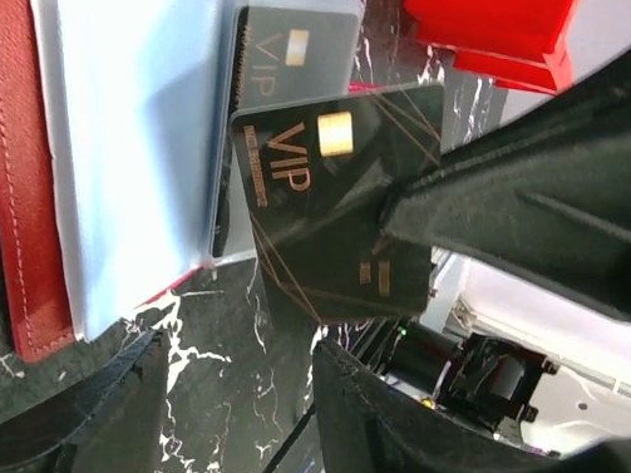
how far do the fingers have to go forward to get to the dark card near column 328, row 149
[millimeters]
37 millimeters
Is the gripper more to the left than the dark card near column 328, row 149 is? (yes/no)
yes
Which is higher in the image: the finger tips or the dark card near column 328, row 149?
the dark card near column 328, row 149
